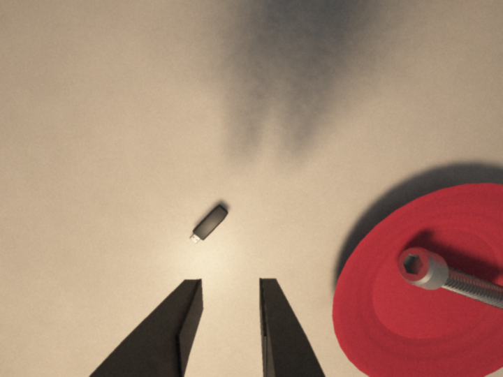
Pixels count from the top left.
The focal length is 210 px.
To grasp the plate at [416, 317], the jaws have to slide right.
The fingertips would draw level with the plug after a forward move of 2.9 in.
For pointing at the plate, the required shift in the wrist image is down.
